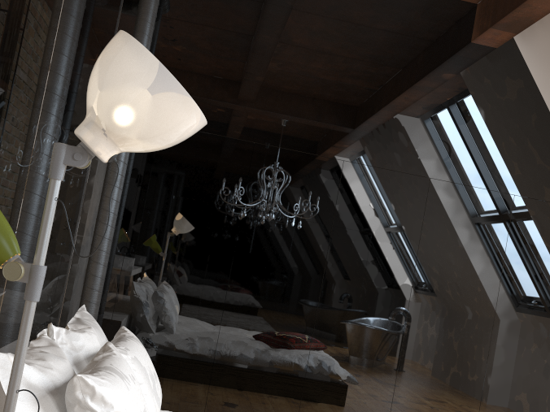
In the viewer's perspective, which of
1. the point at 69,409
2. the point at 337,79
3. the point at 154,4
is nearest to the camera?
the point at 69,409

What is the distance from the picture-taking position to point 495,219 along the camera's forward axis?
535cm

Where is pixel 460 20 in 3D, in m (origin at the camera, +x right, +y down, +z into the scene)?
(1.38, -1.39, 5.41)

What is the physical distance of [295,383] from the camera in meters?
5.10

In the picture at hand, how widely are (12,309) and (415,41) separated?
11.9 ft

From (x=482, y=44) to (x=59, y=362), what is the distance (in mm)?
4212

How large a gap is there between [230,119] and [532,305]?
2.62 m

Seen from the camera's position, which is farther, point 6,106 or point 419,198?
point 419,198

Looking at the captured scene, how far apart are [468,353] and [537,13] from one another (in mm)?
2422

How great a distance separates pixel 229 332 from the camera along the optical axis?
507 cm

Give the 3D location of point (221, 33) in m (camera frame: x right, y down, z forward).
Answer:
(-0.38, -1.23, 5.20)

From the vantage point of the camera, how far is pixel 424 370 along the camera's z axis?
522cm

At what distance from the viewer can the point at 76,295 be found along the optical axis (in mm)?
4968

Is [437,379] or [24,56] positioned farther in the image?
[437,379]

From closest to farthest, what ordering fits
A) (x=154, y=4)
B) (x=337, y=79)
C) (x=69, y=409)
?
(x=69, y=409) < (x=154, y=4) < (x=337, y=79)

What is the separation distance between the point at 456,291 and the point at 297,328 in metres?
1.21

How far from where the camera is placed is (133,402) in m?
2.21

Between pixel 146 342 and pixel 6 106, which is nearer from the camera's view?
pixel 6 106

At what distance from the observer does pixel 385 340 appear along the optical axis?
520 centimetres

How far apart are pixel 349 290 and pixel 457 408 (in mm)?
1184

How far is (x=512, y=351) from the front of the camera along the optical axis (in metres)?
5.30

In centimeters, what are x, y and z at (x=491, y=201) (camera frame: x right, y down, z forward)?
(161, -3, 535)

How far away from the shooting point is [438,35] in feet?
17.7
